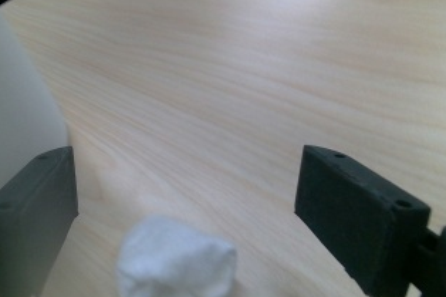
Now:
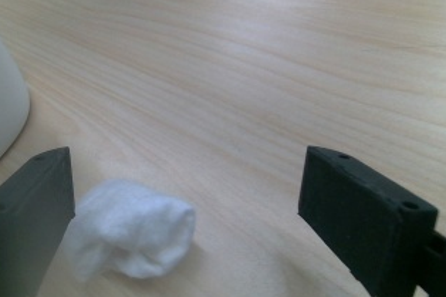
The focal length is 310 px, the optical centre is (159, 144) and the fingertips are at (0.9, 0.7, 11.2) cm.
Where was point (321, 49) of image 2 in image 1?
[345, 82]
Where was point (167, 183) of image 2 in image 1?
[203, 217]
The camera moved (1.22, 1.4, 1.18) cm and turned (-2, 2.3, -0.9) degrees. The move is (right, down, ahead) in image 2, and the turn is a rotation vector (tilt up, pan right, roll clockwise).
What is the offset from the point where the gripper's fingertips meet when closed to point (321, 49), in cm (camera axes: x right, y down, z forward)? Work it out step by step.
In image 1: (345, 82)
Lens distortion: small
With the camera's turn undone = (345, 82) rotated by (2, -2.3, 0.9) degrees = (331, 75)
Disparity in y = 75 - 49 = 26 px
Pixels from centre = 75 - 144 = -69 px
Depth = (focal length · move down - pixels from centre · move ahead) / disparity = (310 · 1.4 - (-69) · 1.18) / 26 = (434 - (-81.42)) / 26 = 515.42 / 26 = 19.8 cm
Right of the camera = (x - centre x) · depth / focal length = (321 - 159) · 19.8 / 310 = 10.3 cm
Down from the camera = (y - centre y) · depth / focal length = (49 - 144) · 19.8 / 310 = -6.1 cm
Offset = (right, down, depth) - fingertips = (10.3, -6.1, 19.8) - (0.9, 0.7, 11.2) = (9.4, -6.8, 8.6) cm
Between the fingers? no
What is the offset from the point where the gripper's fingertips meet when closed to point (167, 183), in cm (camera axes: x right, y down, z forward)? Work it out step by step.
In image 1: (203, 217)
Lens distortion: small
With the camera's turn undone = (203, 217) rotated by (2, -2.3, 0.9) degrees = (189, 206)
Disparity in y = 206 - 183 = 23 px
Pixels from centre = 206 - 144 = 62 px
Depth = (focal length · move down - pixels from centre · move ahead) / disparity = (310 · 1.4 - 62 · 1.18) / 23 = (434 - 73.16) / 23 = 360.84 / 23 = 15.7 cm
Right of the camera = (x - centre x) · depth / focal length = (167 - 159) · 15.7 / 310 = 0.4 cm
Down from the camera = (y - centre y) · depth / focal length = (183 - 144) · 15.7 / 310 = 2.0 cm
Offset = (right, down, depth) - fingertips = (0.4, 2.0, 15.7) - (0.9, 0.7, 11.2) = (-0.5, 1.3, 4.5) cm
Between the fingers? no
